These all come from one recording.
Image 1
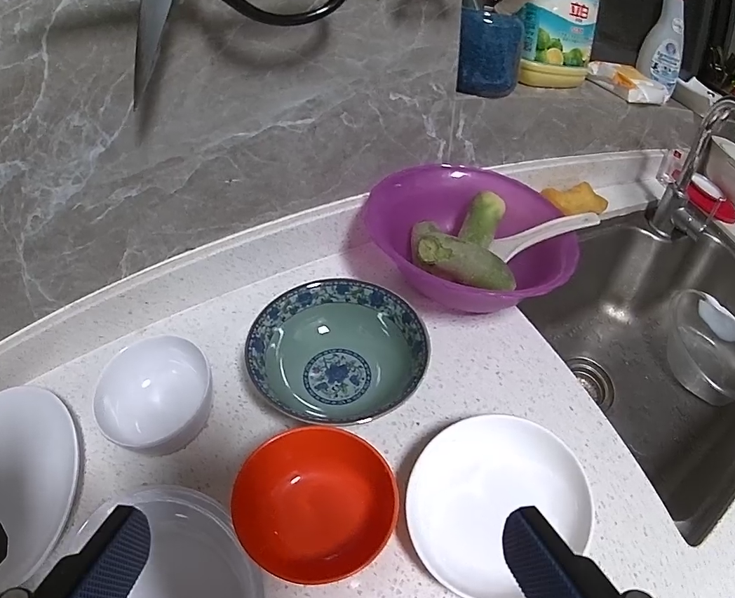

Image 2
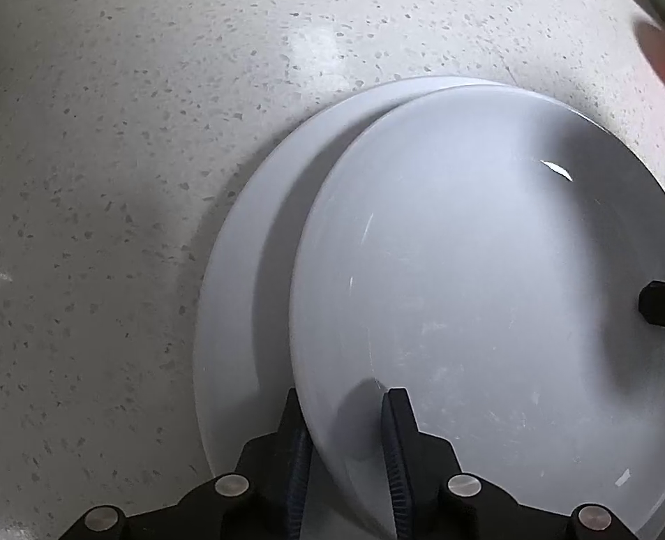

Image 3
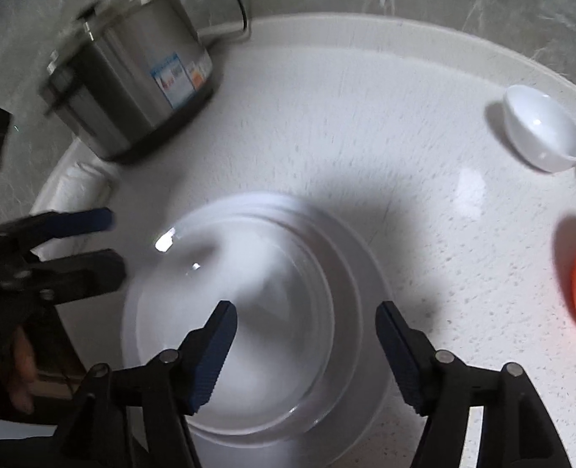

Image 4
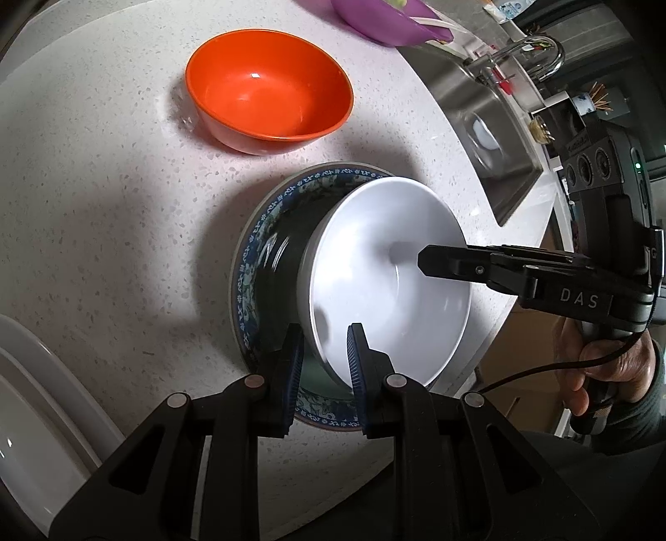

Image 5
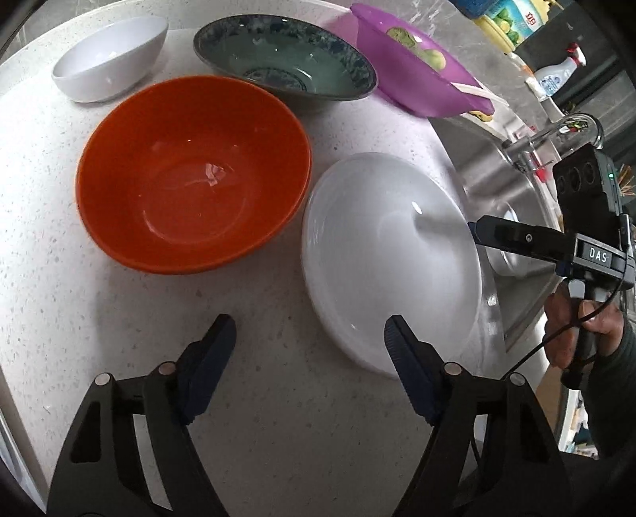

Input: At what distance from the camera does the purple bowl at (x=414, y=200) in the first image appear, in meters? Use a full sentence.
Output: The camera sees the purple bowl at (x=414, y=200) in the first image at a depth of 0.488m.
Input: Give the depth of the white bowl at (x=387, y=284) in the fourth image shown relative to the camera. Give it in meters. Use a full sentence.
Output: The distance between the lens and the white bowl at (x=387, y=284) in the fourth image shown is 0.169m.
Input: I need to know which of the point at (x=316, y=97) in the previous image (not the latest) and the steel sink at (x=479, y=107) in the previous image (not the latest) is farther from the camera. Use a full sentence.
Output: Between the point at (x=316, y=97) in the previous image (not the latest) and the steel sink at (x=479, y=107) in the previous image (not the latest), the more distant from the lens is the steel sink at (x=479, y=107) in the previous image (not the latest).
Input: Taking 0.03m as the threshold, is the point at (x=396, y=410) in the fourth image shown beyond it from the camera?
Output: yes
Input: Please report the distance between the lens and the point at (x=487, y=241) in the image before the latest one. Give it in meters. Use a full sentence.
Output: The distance between the lens and the point at (x=487, y=241) in the image before the latest one is 0.279m.
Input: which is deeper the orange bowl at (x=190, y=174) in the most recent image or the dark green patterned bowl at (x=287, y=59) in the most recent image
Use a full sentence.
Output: Measured from the camera, the farther of the orange bowl at (x=190, y=174) in the most recent image and the dark green patterned bowl at (x=287, y=59) in the most recent image is the dark green patterned bowl.
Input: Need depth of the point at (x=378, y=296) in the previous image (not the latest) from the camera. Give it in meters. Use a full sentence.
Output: In camera coordinates, the point at (x=378, y=296) in the previous image (not the latest) has a depth of 0.165m.
